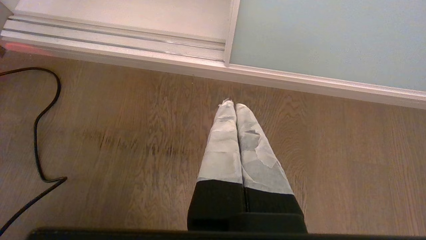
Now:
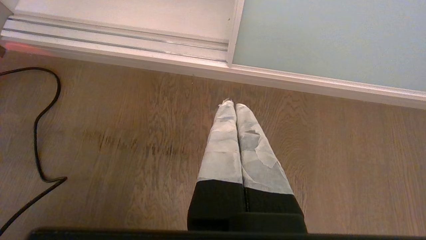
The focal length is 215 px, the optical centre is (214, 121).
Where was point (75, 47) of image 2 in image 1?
[75, 47]
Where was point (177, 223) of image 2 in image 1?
[177, 223]
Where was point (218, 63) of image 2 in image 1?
[217, 63]
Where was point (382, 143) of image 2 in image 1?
[382, 143]
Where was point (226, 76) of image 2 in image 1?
[226, 76]
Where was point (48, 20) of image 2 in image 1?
[47, 20]
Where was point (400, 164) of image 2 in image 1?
[400, 164]
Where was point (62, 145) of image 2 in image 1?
[62, 145]
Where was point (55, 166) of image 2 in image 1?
[55, 166]
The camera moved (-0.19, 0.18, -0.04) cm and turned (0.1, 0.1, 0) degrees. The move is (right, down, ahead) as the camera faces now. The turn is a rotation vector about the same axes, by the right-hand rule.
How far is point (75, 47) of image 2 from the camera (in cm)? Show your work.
In image 1: (75, 47)
Lens distortion: small
With the camera's turn undone = (75, 47) rotated by (-0.1, -0.1, 0) degrees = (75, 47)
Disparity in x = 75 − 75 = 0 px, too small to triangulate
Estimated depth ≈ 69.0 cm
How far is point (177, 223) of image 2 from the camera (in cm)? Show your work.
In image 1: (177, 223)
Lens distortion: small
With the camera's turn undone = (177, 223) rotated by (-0.1, -0.1, 0) degrees = (177, 223)
Disparity in x = 177 − 177 = 0 px, too small to triangulate
Estimated depth ≈ 60.8 cm
